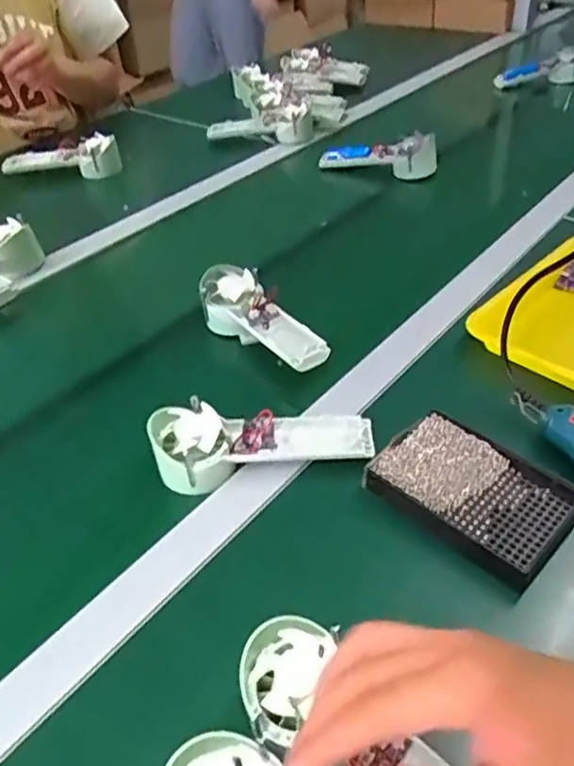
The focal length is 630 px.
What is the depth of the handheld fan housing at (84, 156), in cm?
100.2
